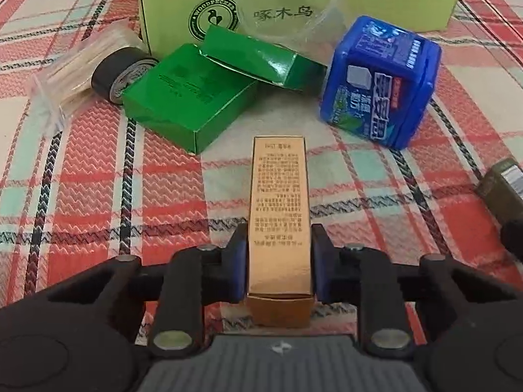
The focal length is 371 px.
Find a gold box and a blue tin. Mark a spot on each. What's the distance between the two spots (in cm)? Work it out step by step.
Gold box: at (280, 203), depth ≈ 13.4 cm
Blue tin: at (380, 88), depth ≈ 18.8 cm
Offset in the image plane ≈ 7.3 cm
Depth offset = 18.8 − 13.4 = 5.4 cm
Straight-line distance = √(offset in the image plane² + depth offset²) = √(7.3² + 5.4²) = 9.1 cm
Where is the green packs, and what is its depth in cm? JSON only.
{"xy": [187, 98], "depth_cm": 20.4}
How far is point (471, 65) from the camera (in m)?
0.29
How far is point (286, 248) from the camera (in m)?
0.12
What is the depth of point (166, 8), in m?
0.21
